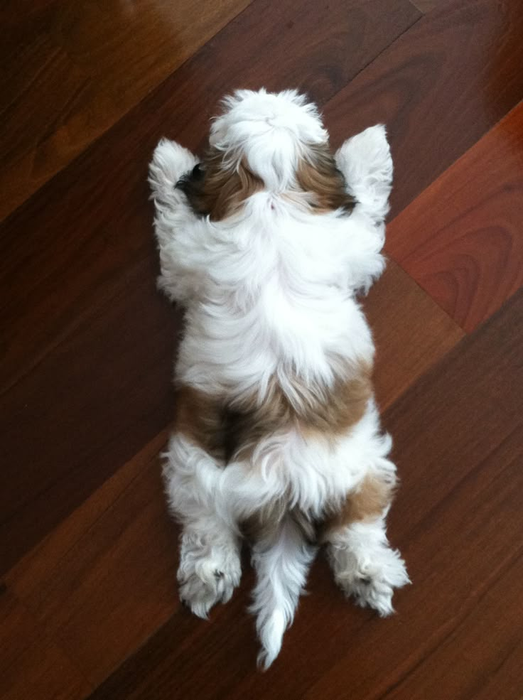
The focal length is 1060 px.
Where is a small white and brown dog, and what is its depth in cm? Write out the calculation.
Position in the image: (278, 358)
Edge pixels: (265, 94), (278, 652)
Apparent size = sqrt((278 - 265)**2 + (652 - 94)**2) = 558 px
True size ~ 38.0 cm
Depth = focal length * true size / apparent size = 1060 * 38.0 / 558 = 72.2 cm
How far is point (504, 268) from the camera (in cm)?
80.7
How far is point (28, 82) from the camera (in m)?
0.852
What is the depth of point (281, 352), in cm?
69.3
